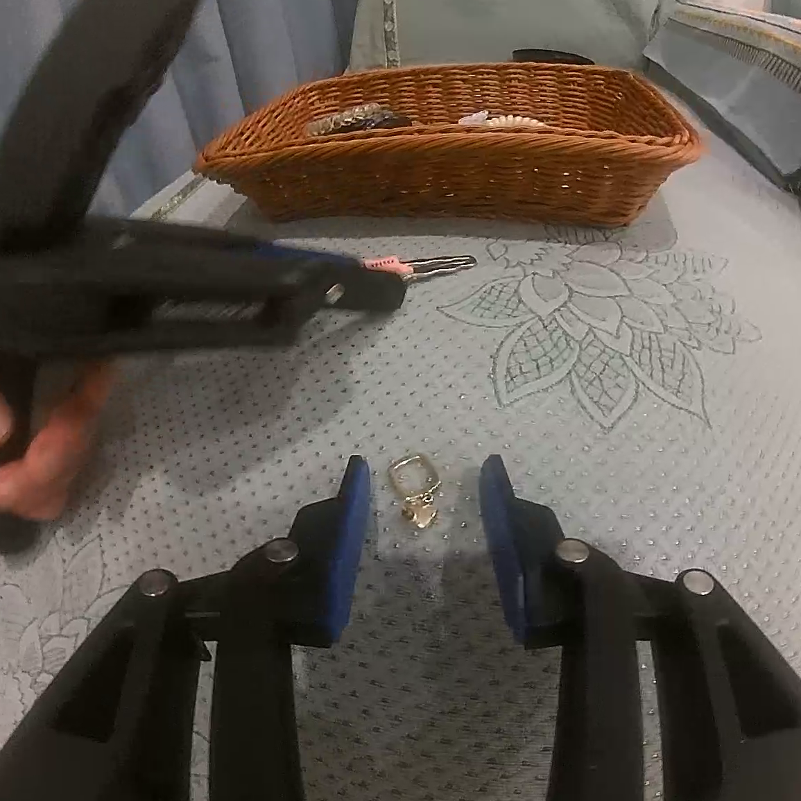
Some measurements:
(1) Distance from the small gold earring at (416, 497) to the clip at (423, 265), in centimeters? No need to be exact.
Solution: 12
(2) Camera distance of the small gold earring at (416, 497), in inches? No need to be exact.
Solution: 5
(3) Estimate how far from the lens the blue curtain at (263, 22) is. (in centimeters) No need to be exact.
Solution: 59
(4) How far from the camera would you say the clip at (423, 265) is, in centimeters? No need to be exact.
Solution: 20
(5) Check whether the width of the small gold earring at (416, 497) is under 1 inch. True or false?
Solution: true
